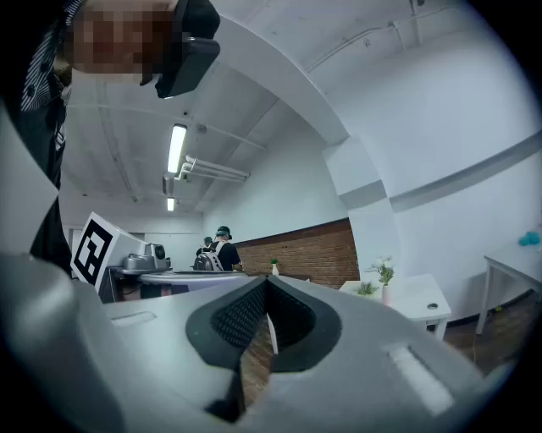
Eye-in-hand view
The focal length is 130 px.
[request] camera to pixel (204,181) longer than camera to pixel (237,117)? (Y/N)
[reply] Y
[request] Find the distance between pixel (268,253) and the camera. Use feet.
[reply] 7.3 feet
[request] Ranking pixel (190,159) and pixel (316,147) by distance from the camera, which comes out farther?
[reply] pixel (190,159)
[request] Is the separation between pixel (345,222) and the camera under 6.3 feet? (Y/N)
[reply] Y
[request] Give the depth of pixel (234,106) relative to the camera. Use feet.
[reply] 4.8 feet
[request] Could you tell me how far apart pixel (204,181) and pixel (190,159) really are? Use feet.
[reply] 4.3 feet
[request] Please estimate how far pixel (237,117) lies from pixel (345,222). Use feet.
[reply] 6.9 feet
